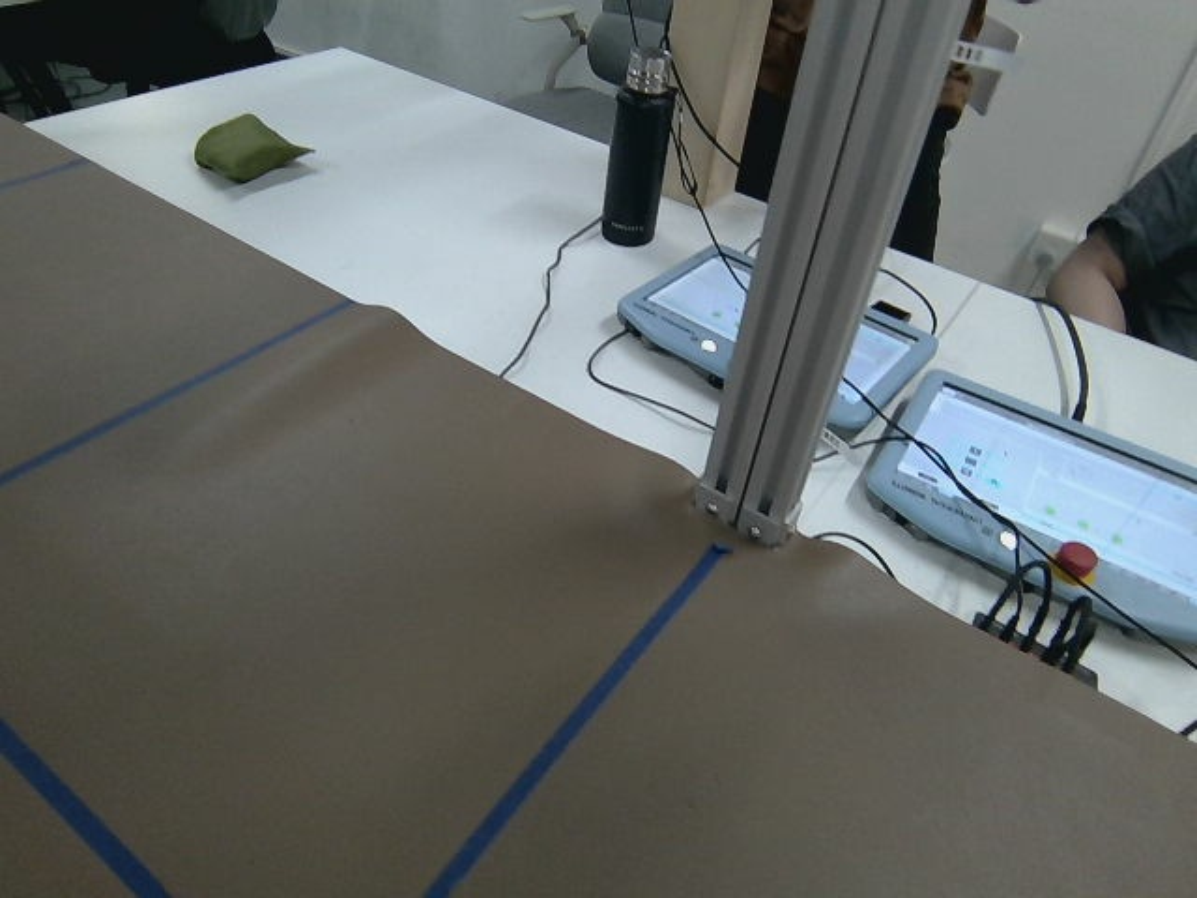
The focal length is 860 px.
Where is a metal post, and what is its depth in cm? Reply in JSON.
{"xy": [874, 60], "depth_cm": 39.1}
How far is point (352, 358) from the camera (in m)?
0.698
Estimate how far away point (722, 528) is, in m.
0.588
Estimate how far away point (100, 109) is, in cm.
127.0
